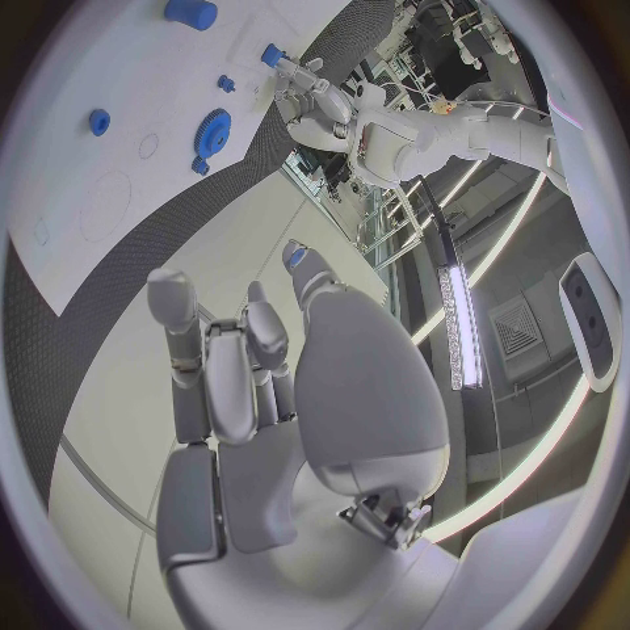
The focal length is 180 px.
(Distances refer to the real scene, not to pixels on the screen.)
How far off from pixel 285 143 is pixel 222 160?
0.33m

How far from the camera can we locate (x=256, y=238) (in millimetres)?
1139

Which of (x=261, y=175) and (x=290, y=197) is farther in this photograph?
(x=290, y=197)

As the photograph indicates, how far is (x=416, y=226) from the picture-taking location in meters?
1.19

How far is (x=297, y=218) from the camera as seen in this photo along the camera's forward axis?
4.061 feet

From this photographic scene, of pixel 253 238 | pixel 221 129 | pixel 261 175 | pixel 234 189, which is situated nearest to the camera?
pixel 221 129

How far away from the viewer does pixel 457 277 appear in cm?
50.1

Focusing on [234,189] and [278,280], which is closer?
[234,189]

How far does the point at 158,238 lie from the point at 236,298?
3.125 ft

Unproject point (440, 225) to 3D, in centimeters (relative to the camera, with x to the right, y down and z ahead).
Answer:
(52.2, -28.7, 56.2)

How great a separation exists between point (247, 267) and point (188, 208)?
921mm

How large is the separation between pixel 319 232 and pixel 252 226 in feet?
1.61

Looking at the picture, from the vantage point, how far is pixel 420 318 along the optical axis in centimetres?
248.2

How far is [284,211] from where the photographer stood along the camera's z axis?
47.67 inches

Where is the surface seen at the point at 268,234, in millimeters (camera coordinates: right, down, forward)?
(-287, -454, 1181)

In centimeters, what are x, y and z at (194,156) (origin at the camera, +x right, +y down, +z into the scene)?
(-15.1, -16.8, 17.0)

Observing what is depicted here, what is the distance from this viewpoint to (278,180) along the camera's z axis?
1132 mm

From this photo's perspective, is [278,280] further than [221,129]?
Yes

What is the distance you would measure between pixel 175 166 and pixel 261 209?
1078 mm

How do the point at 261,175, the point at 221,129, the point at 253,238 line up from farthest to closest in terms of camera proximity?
the point at 253,238 > the point at 261,175 > the point at 221,129

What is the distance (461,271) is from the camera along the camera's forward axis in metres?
0.49

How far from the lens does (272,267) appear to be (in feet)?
4.02

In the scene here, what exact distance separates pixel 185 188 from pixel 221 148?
0.231 feet
